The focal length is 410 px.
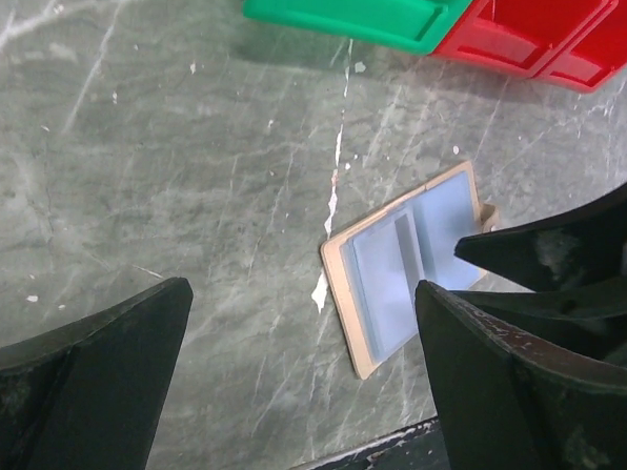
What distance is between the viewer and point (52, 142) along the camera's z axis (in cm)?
16.3

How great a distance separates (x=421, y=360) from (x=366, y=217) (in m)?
0.135

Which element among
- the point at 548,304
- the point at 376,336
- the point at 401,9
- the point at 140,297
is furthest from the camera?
the point at 376,336

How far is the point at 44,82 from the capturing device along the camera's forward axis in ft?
0.522

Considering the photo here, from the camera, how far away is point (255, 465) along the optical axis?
0.243 meters

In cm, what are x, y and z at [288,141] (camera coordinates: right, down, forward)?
(-1.4, -5.2, 22.8)

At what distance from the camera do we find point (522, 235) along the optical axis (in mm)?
243

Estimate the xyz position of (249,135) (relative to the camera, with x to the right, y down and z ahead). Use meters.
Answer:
(-0.033, -0.052, 0.214)

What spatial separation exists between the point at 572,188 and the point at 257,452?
1.409ft

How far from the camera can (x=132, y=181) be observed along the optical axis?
18.3cm

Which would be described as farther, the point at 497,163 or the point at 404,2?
the point at 497,163

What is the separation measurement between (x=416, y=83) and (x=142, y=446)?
0.864 feet

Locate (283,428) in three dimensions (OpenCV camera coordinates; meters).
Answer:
(-0.019, 0.119, 0.252)

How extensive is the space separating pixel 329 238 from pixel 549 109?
293 millimetres

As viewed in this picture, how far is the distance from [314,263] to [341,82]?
0.109 meters

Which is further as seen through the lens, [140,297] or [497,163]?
[497,163]

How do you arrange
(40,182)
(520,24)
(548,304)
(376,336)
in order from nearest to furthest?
(40,182)
(548,304)
(376,336)
(520,24)

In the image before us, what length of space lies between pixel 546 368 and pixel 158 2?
0.649ft

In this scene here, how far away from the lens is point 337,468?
0.285m

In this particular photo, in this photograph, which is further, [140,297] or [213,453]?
[213,453]

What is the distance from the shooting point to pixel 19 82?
0.155m

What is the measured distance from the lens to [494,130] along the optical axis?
0.348 meters

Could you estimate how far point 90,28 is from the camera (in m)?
0.166
